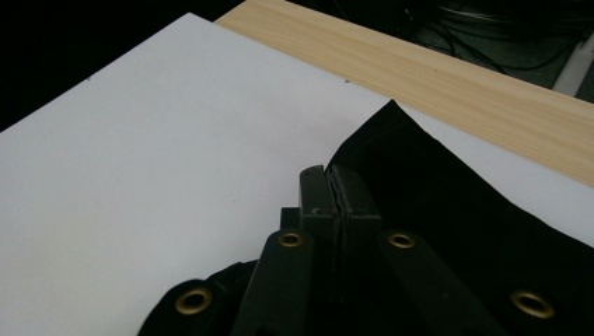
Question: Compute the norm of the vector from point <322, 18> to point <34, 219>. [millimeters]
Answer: 311mm.

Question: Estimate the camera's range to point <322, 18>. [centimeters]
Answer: 33.1cm.

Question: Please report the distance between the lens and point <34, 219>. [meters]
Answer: 0.200m.

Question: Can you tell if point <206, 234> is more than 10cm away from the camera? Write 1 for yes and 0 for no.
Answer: 1

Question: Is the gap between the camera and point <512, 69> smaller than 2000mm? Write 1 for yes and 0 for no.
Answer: 1

